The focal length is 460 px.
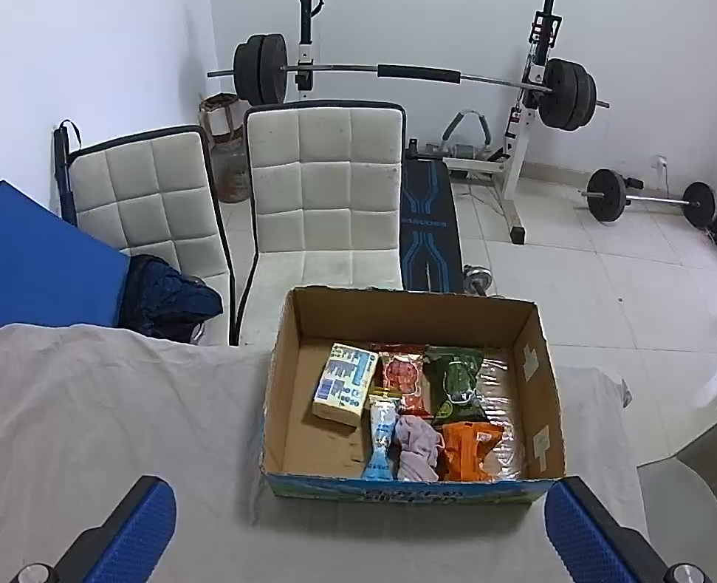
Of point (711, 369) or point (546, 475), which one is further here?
point (711, 369)

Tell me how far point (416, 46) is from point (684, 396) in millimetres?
1873

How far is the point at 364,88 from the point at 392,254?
1.109m

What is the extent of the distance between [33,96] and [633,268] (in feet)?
7.742

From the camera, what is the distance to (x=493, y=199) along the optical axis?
2.201m

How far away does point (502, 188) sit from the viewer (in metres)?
2.156

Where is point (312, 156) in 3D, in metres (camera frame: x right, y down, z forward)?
(-0.112, -0.337, 1.092)

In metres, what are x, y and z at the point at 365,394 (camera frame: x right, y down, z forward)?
(0.008, 0.126, 0.550)

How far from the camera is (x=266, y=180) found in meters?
1.112

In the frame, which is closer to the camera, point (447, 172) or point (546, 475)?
point (546, 475)

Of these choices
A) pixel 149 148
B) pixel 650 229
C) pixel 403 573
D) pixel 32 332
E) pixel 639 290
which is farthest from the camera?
pixel 650 229

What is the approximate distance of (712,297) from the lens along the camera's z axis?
1810 mm

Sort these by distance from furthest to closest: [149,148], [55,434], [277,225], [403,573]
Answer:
[277,225], [149,148], [55,434], [403,573]

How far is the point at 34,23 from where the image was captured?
2.242 ft

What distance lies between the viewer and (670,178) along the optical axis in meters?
2.215

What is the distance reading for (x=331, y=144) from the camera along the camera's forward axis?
1.073 m

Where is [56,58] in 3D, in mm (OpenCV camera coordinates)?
(-712, -583, 805)

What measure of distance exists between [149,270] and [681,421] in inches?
71.98

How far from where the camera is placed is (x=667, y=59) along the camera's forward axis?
170.8cm

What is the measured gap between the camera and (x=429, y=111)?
2.052 meters

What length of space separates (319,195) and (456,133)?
1.241 meters

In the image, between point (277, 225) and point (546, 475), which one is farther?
point (277, 225)

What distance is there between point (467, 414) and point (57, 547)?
22.27 inches
